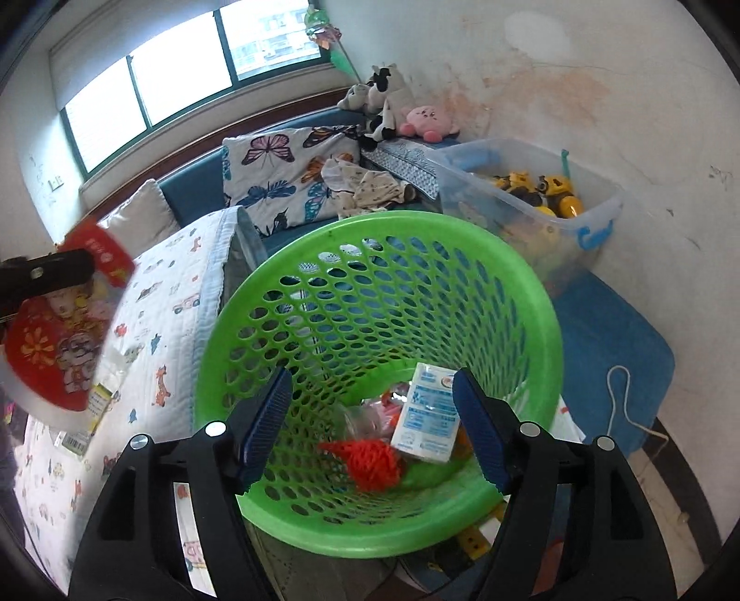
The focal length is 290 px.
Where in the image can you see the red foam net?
(370,463)

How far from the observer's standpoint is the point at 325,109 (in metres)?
1.144

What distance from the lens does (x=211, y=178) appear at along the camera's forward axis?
1019mm

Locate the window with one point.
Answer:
(185, 60)

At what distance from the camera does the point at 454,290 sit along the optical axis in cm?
26.8

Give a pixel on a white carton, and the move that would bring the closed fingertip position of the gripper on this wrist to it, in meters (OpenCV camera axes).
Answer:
(428,416), offset (0.059, 0.090, 0.152)

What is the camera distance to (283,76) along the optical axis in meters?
1.379

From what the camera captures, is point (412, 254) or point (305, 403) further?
point (305, 403)

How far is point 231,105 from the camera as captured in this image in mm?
1352

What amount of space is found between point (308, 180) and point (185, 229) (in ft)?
2.066

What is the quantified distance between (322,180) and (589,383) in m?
1.046

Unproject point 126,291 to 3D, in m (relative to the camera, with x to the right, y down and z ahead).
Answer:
(-0.450, -0.013, 0.379)

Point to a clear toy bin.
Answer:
(555, 204)

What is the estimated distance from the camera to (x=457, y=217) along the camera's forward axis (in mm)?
691

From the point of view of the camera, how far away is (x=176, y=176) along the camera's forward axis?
3.148 ft

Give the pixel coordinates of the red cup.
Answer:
(51, 347)

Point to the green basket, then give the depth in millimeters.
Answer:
[546, 324], 147 millimeters

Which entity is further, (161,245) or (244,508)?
(161,245)

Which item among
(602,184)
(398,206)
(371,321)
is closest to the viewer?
(371,321)

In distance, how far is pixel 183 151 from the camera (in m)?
1.130

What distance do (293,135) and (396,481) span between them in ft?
3.906

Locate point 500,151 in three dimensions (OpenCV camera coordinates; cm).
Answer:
(39.1, -44.8, 72.6)

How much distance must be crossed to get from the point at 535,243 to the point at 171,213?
1326 mm
